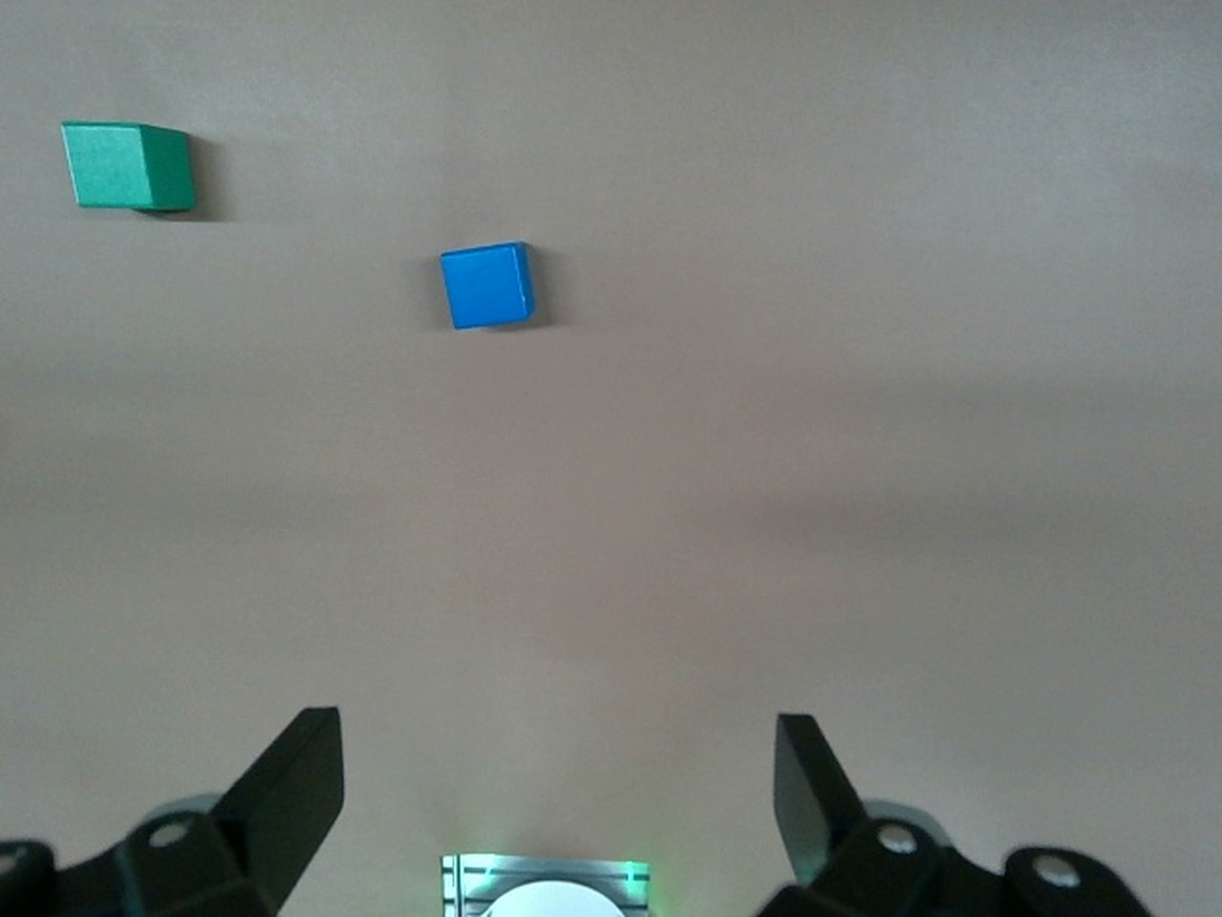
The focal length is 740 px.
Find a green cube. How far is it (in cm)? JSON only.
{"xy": [134, 167], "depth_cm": 45.1}
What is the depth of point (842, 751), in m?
0.646
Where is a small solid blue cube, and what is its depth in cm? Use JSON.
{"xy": [489, 291], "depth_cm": 48.3}
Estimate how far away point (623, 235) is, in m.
0.512
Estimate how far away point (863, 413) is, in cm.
55.1
